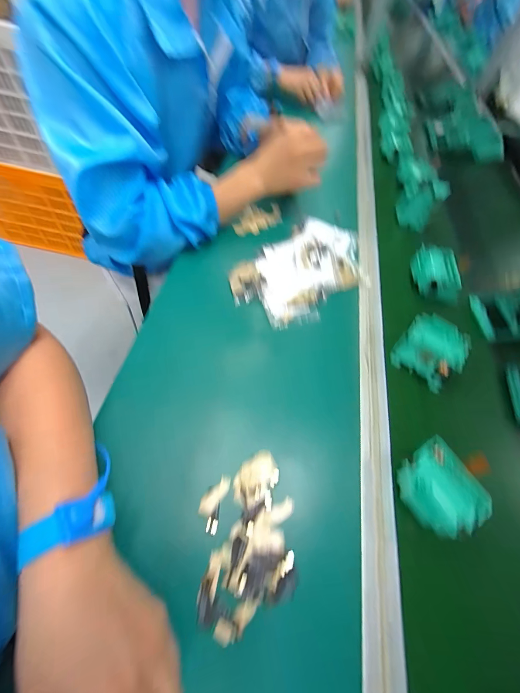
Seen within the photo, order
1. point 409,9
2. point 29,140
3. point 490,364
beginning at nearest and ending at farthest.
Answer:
point 490,364 < point 29,140 < point 409,9

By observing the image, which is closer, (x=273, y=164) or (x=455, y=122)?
(x=273, y=164)

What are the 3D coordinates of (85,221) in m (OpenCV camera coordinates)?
(-0.256, -0.183, 0.432)

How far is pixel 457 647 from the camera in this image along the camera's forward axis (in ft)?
1.075

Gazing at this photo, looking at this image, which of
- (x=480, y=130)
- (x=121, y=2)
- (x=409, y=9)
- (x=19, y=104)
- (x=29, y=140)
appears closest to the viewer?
(x=121, y=2)

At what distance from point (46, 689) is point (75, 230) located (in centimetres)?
150.3

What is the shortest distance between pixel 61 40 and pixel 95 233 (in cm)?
21.7

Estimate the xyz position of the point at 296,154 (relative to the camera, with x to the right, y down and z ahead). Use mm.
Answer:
(60, -311, 477)

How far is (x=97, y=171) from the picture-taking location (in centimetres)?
40.0

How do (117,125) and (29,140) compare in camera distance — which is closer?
(117,125)

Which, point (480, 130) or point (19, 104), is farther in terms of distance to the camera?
point (19, 104)

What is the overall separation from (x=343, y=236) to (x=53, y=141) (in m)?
0.465

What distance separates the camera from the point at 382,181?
74.7 cm

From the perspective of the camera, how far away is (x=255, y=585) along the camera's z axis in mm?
265

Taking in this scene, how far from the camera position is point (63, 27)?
1.120 feet

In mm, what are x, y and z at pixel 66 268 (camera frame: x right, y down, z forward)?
(-916, -371, 1399)

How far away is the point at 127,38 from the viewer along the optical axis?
390 millimetres

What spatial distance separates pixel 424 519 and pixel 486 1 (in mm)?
2813

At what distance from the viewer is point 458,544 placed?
0.441 metres

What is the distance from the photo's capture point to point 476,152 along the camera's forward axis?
0.798 meters

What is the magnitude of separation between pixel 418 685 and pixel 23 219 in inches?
70.96

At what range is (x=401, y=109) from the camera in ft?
2.769

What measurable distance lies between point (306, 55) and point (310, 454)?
3.814ft
